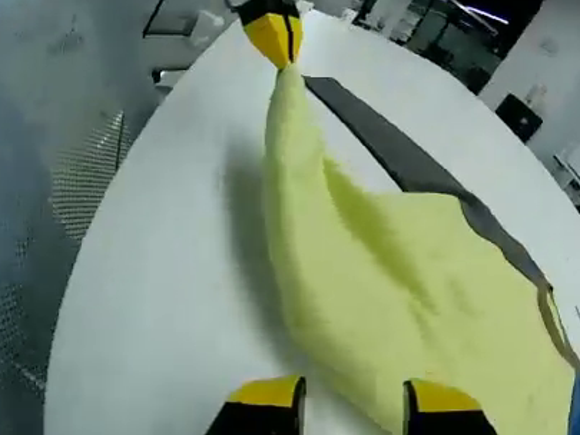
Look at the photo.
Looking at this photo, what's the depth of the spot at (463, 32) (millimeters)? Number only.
3656
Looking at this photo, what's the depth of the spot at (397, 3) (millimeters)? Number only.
4272
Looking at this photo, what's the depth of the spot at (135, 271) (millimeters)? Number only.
157
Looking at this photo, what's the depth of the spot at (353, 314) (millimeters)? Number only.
160
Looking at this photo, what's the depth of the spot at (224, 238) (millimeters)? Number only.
191
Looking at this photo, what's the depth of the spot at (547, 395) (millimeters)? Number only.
159
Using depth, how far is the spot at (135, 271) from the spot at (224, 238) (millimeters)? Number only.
61
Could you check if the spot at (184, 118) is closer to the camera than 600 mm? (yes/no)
yes
